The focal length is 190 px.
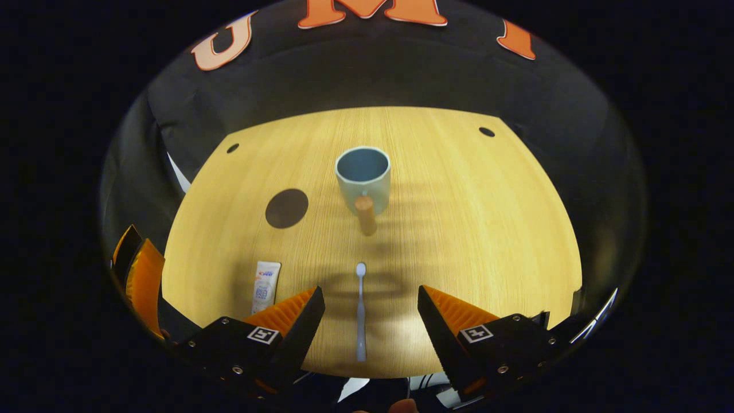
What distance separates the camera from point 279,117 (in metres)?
0.53

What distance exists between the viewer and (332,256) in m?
0.27

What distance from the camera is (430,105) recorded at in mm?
495

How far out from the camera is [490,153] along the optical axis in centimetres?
37.4

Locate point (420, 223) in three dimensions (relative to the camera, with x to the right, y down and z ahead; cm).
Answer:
(8.6, 2.2, 29.3)

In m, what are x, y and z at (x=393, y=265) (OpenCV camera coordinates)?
(0.038, 0.091, 0.260)

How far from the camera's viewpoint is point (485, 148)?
1.261 ft

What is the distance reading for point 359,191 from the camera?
9.30 inches

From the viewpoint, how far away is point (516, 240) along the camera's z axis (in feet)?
0.83

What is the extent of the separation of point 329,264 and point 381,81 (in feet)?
1.81

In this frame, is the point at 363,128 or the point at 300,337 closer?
the point at 300,337

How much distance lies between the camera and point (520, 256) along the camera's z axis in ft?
0.78

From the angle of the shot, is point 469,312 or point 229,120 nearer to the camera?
point 469,312

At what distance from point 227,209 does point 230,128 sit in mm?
445

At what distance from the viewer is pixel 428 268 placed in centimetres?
25.2

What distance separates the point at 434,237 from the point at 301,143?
1.350 feet

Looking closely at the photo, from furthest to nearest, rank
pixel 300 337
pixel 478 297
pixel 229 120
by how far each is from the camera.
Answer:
pixel 229 120 > pixel 478 297 > pixel 300 337

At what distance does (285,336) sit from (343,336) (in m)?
0.18

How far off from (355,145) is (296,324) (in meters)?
0.41

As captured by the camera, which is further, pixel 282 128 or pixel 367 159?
pixel 282 128

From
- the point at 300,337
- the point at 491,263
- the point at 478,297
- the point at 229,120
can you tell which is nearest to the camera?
the point at 300,337

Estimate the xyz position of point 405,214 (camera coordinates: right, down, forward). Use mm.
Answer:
(63, 6, 303)

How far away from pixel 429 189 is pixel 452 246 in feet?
0.42
